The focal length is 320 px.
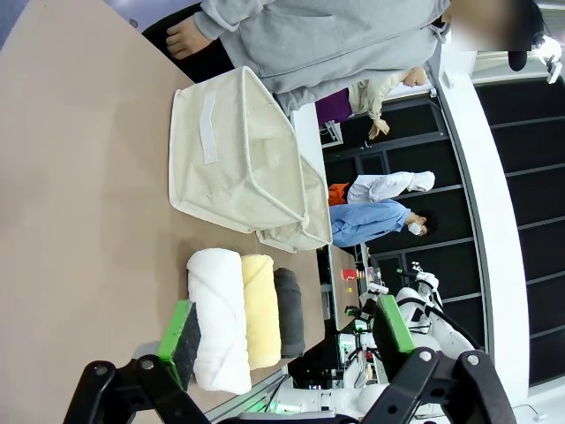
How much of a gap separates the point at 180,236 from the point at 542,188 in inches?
169.96

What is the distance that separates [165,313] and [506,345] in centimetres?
392.1

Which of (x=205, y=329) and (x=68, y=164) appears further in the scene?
(x=205, y=329)

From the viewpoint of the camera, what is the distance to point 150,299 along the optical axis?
15.10 inches

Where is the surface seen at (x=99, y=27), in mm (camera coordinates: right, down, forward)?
(-254, -262, 338)

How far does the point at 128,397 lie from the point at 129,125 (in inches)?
15.42

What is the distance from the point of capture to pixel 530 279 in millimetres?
2942

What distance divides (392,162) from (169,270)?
419.8 centimetres

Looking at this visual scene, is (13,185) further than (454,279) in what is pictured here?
No

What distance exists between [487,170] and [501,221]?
0.666m

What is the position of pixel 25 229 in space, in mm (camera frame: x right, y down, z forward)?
(-239, 11, 230)

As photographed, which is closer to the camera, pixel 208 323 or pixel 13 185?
pixel 13 185

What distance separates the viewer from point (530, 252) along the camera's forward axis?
301.2 centimetres

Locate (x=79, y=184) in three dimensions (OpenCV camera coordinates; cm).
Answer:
(-22.4, -3.6, 30.3)

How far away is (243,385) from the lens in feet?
1.362

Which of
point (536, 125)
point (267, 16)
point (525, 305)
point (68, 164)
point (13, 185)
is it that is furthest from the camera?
point (536, 125)

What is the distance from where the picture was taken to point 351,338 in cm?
205.1

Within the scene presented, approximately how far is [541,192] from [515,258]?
943 millimetres

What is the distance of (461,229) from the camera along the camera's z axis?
3.683 m

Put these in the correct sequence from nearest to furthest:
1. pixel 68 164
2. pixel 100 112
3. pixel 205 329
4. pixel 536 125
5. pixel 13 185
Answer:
pixel 13 185
pixel 68 164
pixel 100 112
pixel 205 329
pixel 536 125

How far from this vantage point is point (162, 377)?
0.086 m

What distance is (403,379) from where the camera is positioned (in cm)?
8.5

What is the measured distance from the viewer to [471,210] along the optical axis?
140.87 inches
